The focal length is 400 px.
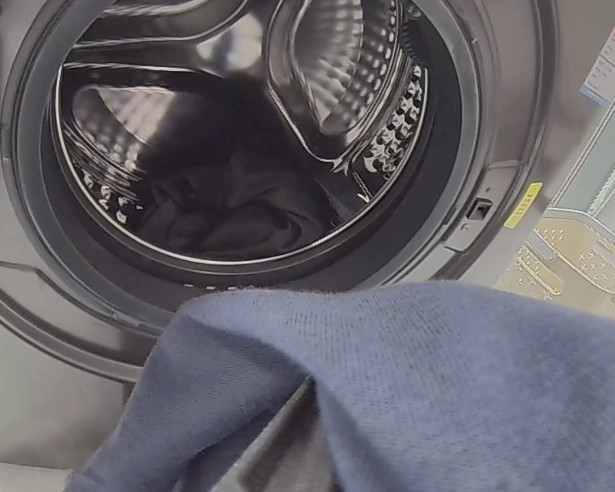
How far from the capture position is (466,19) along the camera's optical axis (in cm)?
21.5

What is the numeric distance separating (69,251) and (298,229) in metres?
0.22

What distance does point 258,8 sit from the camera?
0.43 m

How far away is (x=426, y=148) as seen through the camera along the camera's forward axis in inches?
12.83

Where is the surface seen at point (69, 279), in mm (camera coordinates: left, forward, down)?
(165, 270, 29)

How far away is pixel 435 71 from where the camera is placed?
0.847 ft

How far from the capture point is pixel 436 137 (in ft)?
1.01

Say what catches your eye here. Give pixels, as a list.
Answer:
- steel drum (243, 108)

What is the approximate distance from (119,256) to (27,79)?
6.86 inches

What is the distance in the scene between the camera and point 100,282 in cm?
28.2

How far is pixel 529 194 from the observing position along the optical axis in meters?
0.35

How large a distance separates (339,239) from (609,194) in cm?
202.6

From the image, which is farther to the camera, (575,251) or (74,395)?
(575,251)

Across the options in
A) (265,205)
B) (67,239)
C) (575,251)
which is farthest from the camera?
(575,251)

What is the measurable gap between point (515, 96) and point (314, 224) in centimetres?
23.1

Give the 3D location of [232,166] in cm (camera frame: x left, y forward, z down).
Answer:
(8.2, 43.0, -8.3)

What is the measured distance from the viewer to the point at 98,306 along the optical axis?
297mm

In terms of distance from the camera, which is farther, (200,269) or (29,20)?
(200,269)
